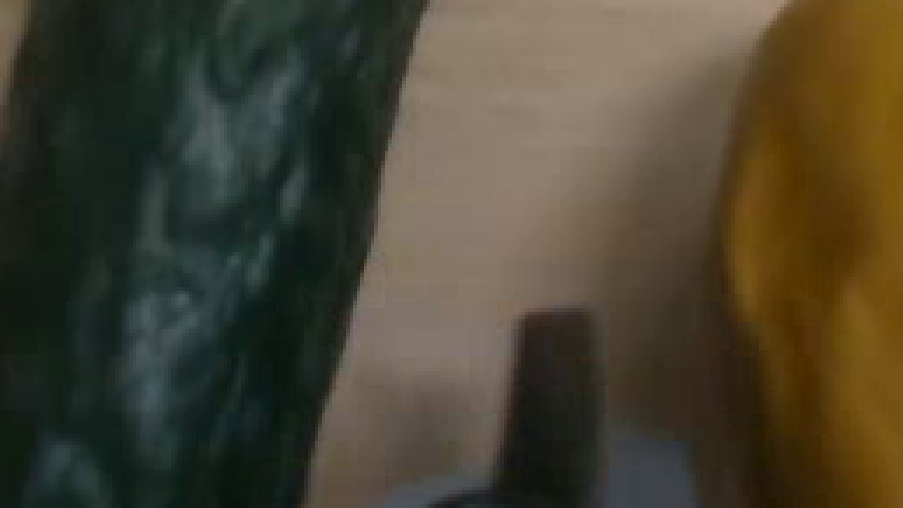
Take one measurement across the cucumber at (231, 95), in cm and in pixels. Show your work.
Physical size: about 3.8 cm
Endpoints: (23, 38), (391, 139)
Size in the image = sqrt((391 - 23)^2 + (139 - 38)^2) = 382 px
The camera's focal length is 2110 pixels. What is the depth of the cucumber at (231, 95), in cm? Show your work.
Distance from the camera = focal length * physical size / size in the image = 2110 * 3.8 / 382 = 21.0 cm
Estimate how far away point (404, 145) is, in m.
0.24
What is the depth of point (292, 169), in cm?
20.3
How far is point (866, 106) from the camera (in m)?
0.19
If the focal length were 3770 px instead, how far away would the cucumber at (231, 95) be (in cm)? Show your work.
Distance from the camera = focal length * physical size / size in the image = 3770 * 3.8 / 382 = 37.5 cm
